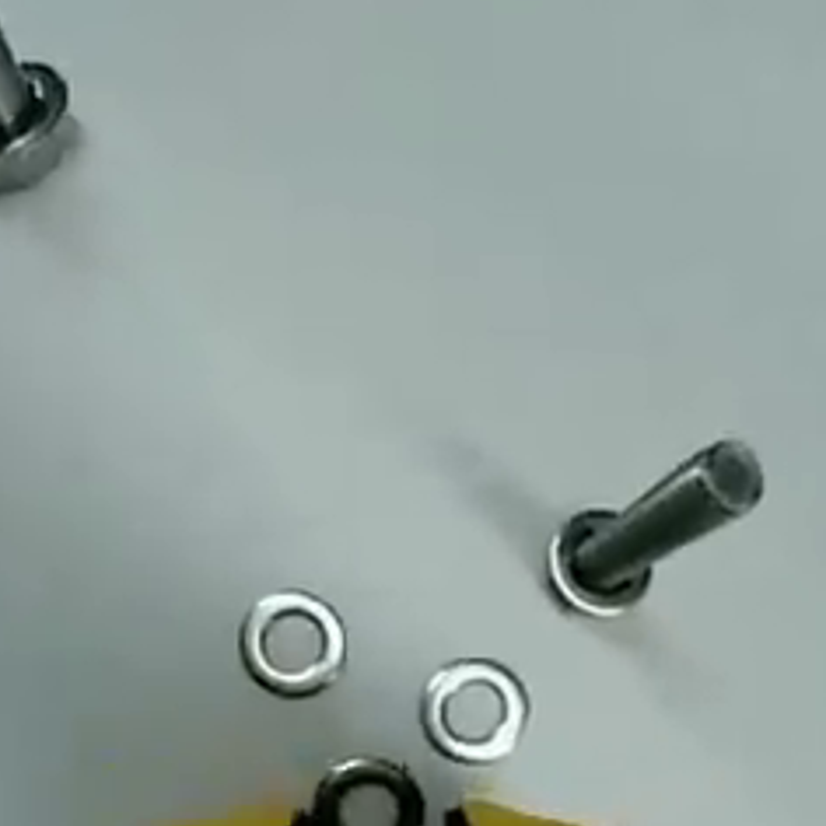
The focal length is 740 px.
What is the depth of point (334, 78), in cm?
17.3
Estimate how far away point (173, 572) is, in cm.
13.7
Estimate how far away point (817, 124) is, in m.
0.173
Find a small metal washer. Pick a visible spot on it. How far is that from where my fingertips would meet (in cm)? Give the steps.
Where the fingertips would meet: pixel (403, 790), depth ≈ 12.8 cm
Small metal washer: pixel (285, 680), depth ≈ 13.1 cm
Forward = object depth − fingertip depth = 13.1 − 12.8 = 0.3 cm
Right of the fingertips ≈ -2.2 cm
Down from the fingertips ≈ -2.0 cm
Distance = √(forward² + right² + down²) = √(0.3² + (-2.2)² + (-2.0)²) = 3.0 cm
